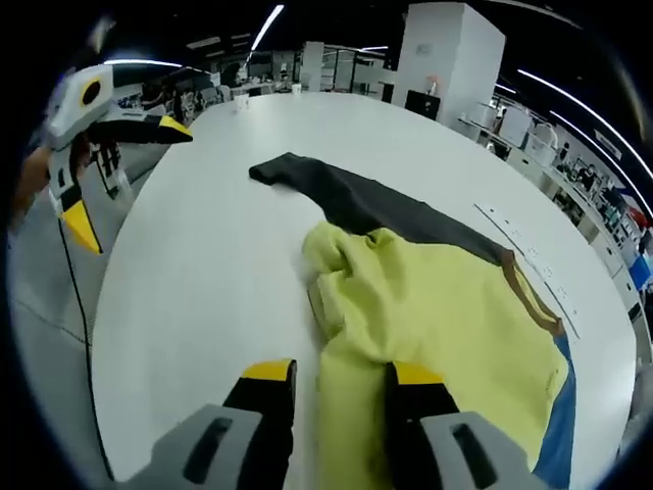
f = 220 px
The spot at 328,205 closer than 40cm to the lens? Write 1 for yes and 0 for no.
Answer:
1
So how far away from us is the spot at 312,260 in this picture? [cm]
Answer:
Approximately 17.6cm.
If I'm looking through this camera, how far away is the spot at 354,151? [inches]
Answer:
Close to 15.1in.
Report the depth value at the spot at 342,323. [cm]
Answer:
Maybe 13.7cm.
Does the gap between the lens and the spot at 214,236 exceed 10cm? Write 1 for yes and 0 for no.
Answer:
1
